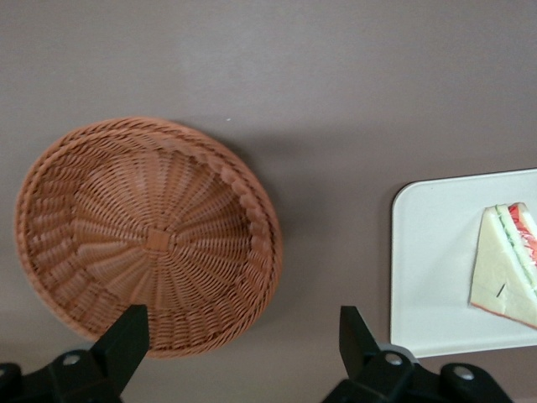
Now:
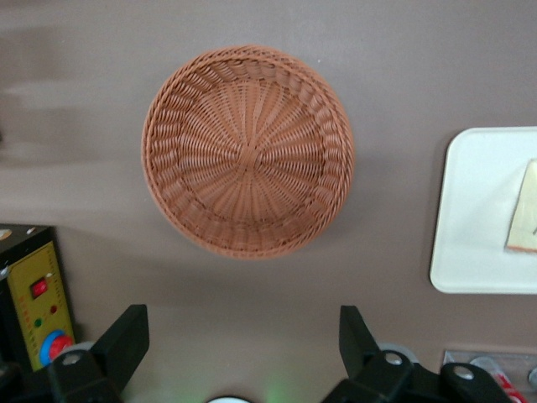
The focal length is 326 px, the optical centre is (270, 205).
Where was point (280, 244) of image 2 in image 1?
[210, 338]
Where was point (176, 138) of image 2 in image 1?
[67, 224]
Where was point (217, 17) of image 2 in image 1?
[95, 77]
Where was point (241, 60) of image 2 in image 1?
[124, 135]
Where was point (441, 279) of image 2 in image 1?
[404, 342]
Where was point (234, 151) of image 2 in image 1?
[140, 234]
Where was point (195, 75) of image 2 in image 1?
[69, 156]
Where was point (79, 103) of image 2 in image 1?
out of view
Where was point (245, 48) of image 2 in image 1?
[126, 121]
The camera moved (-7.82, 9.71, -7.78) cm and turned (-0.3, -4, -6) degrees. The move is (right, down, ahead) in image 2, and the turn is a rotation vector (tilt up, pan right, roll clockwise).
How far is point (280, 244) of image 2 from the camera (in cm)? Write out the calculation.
In image 1: (210, 338)
Lens distortion: small
With the camera's turn undone = (210, 338) rotated by (0.3, 4, 6) degrees = (220, 329)
Shift in y = 329 - 244 = 85 px
Pixels from centre = 329 - 205 = 124 px
Depth = (focal length × move down - pixels from centre × move ahead) / shift = (326 × 9.71 - 124 × (-7.78)) / 85 = (3165.46 - (-964.72)) / 85 = 4130.18 / 85 = 48.6 cm
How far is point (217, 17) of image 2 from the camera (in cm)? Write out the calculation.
In image 1: (95, 77)
Lens distortion: small
With the camera's turn undone = (95, 77) rotated by (0.3, 4, 6) degrees = (137, 63)
Shift in x = 137 - 217 = -80 px
Pixels from centre = 137 - 270 = -133 px
Depth = (focal length × move right - pixels from centre × move ahead) / shift = (326 × (-7.82) - (-133) × (-7.78)) / (-80) = (-2549.32 - 1034.74) / (-80) = -3584.06 / (-80) = 44.8 cm
